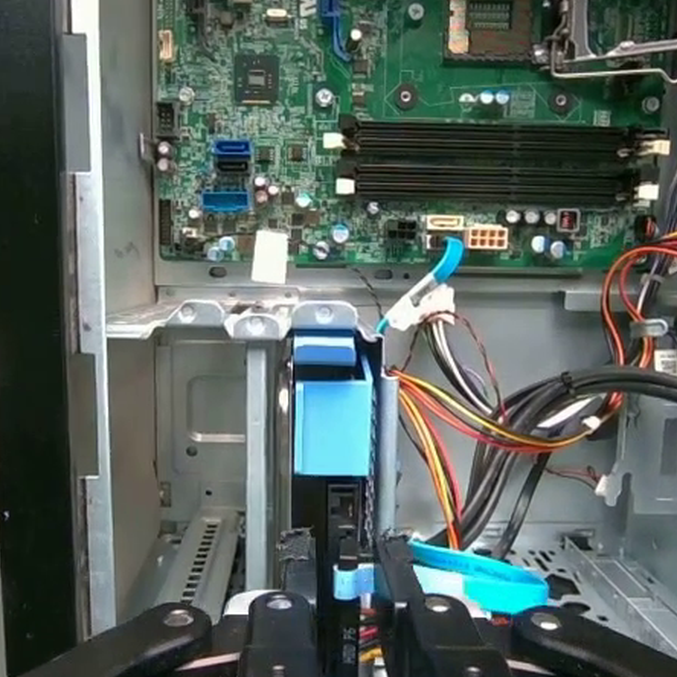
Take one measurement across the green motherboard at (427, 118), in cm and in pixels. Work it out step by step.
Physical span ≈ 25.0 cm
Edges: (156, 118), (659, 118)
Span in pixels = 659 - 156 = 503 px
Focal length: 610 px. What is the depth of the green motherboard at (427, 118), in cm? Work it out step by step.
Distance from the camera = focal length · physical span / span in pixels = 610 · 25.0 / 503 = 30.3 cm
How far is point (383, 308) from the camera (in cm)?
32.3
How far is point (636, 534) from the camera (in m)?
0.318
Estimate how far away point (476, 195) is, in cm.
29.8
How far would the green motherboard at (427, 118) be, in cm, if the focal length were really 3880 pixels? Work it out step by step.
Distance from the camera = focal length · physical span / span in pixels = 3880 · 25.0 / 503 = 192.8 cm
